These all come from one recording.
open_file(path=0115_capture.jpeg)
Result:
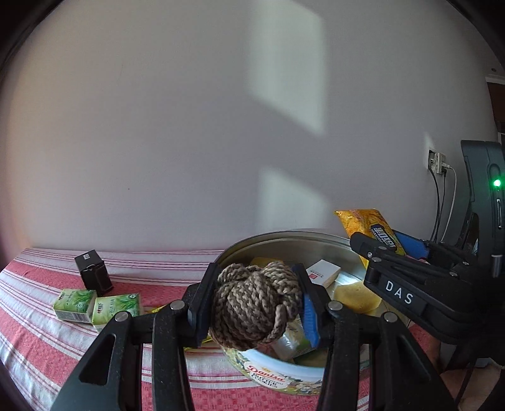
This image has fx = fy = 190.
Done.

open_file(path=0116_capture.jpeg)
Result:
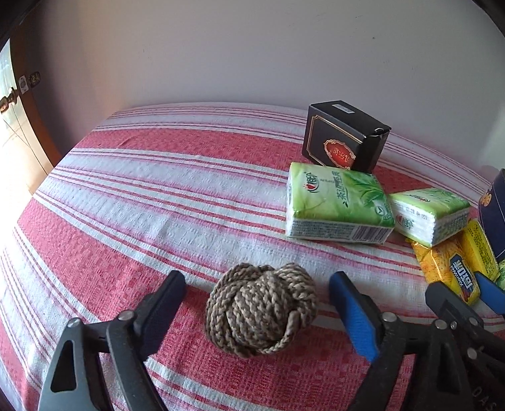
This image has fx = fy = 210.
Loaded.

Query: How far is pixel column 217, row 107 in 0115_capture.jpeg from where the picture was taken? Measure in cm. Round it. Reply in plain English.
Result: About 31 cm.
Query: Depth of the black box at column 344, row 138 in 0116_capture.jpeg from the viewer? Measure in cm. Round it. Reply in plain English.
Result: It's roughly 14 cm from the lens.
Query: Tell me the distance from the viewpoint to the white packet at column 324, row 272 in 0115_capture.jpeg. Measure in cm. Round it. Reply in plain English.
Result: The camera is 29 cm from the white packet at column 324, row 272 in 0115_capture.jpeg.
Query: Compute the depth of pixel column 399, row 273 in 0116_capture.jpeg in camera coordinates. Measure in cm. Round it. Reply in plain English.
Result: About 11 cm from the camera.
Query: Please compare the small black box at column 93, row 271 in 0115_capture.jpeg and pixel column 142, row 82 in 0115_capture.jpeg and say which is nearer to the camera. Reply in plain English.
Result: Closer: the small black box at column 93, row 271 in 0115_capture.jpeg
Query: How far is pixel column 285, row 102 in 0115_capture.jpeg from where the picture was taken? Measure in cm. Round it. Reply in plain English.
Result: Roughly 33 cm.
